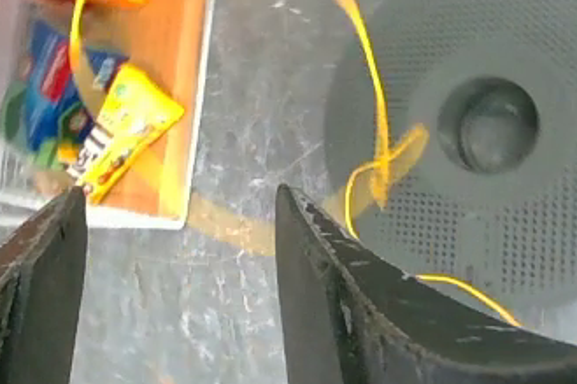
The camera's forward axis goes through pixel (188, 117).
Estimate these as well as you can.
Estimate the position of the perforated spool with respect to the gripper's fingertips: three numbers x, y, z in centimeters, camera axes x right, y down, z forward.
(18.6, 3.9, 20.6)
